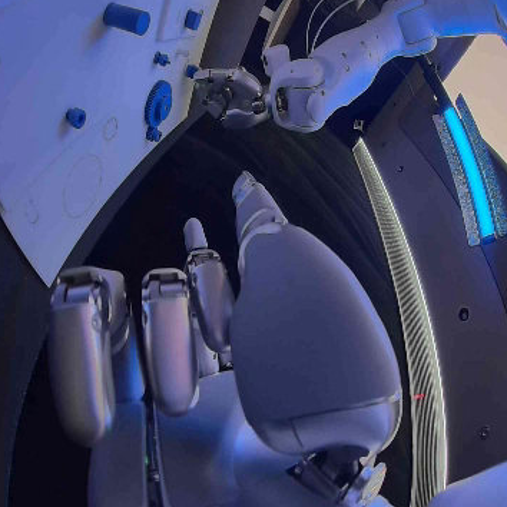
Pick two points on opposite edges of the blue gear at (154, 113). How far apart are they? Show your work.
True size ~ 7.4 cm
Opposite edges: (147, 137), (166, 81)
Apparent size = sqrt((166 - 147)**2 + (137 - 81)**2) = 59 px
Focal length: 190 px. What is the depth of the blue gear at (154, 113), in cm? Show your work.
Depth = focal length * true size / apparent size = 190 * 7.4 / 59 = 23.8 cm
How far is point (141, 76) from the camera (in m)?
0.172
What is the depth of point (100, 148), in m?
0.167
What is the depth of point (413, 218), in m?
1.433
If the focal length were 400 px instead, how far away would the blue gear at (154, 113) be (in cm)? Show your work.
Depth = focal length * true size / apparent size = 400 * 7.4 / 59 = 50.2 cm
